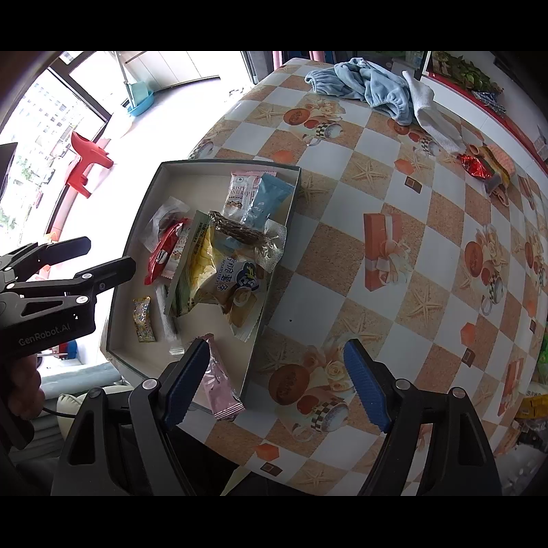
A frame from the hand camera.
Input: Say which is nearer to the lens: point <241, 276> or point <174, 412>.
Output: point <174, 412>
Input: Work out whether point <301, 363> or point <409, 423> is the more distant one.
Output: point <301, 363>
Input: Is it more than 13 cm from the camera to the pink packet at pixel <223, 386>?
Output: Yes
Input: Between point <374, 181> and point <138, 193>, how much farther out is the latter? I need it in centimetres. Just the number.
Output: 83.0
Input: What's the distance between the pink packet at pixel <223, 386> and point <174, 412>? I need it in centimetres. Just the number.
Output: 13.2
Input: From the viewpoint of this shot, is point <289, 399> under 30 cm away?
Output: Yes
